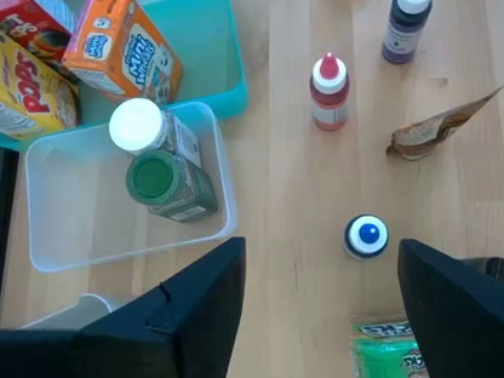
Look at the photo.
Question: Does nudging the green jar on its left side, as the camera sees it, move it farther or closer, relative to the small red-capped bottle located at (331, 74)?
Options: farther | closer
Answer: closer

Question: From the camera's viewpoint, would 'go left of the small red-capped bottle located at (331, 74)' be a good hint for finding the green jar?
Options: no | yes
Answer: yes

Question: Would the blue-capped bottle located at (366, 236) be left of centre in a horizontally flipped copy of this image?
Options: yes | no
Answer: yes

